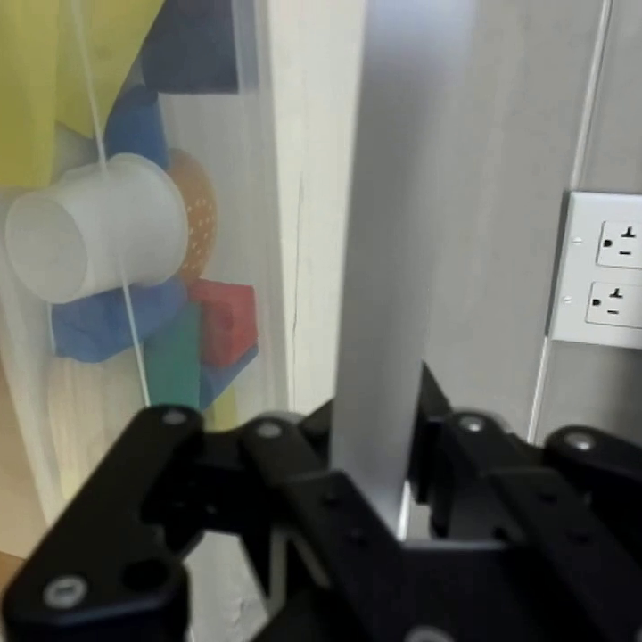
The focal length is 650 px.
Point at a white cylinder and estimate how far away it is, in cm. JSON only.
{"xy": [102, 221], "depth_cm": 21.3}
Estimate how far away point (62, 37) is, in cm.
20.7
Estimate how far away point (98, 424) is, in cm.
27.7
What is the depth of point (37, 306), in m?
0.23
